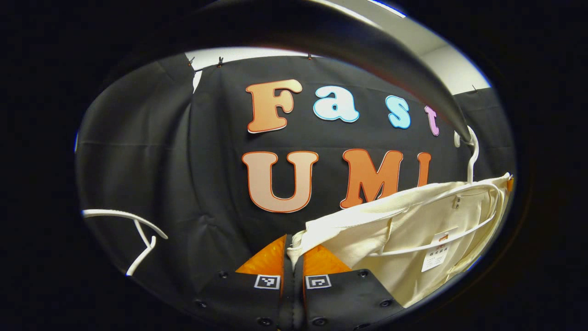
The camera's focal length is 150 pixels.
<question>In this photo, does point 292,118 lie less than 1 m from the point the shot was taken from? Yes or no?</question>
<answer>yes</answer>
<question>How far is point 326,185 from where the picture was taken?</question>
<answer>61.9 cm</answer>
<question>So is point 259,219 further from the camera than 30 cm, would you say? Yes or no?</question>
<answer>yes</answer>
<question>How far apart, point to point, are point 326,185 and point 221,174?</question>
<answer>46.6 cm</answer>
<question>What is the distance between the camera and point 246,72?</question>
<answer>62.9 cm</answer>
